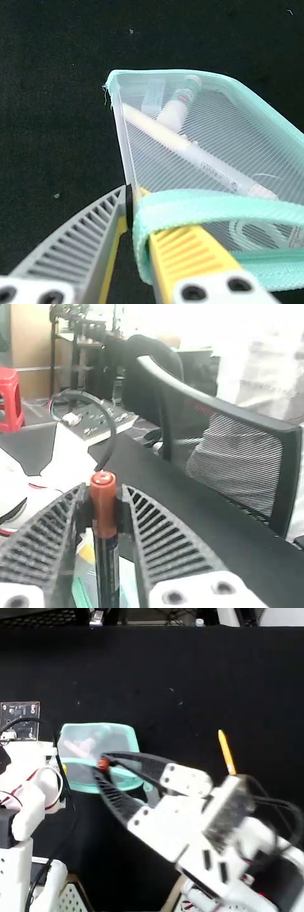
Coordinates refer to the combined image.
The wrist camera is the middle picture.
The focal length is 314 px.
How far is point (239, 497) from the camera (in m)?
0.67
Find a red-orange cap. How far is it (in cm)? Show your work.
Position in the image: (103, 514)
Edge pixels: (103, 470), (103, 538)
Apparent span = 538 - 470 = 68 px
True span ≈ 3.0 cm
Distance = focal length × true span / apparent span = 314 × 3.0 / 68 = 13.9 cm
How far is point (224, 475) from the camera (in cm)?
69.3
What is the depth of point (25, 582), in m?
0.08
